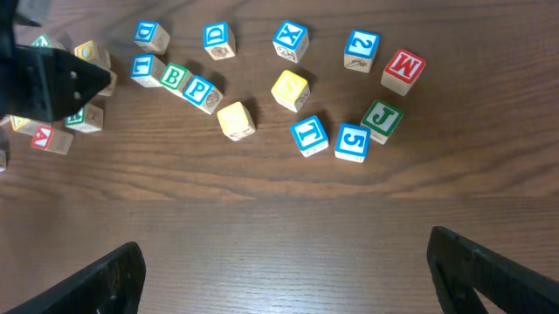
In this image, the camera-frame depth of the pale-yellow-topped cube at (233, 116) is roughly 12 inches.
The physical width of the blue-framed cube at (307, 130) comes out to 1 inch.
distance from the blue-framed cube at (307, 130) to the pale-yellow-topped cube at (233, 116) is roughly 3 inches
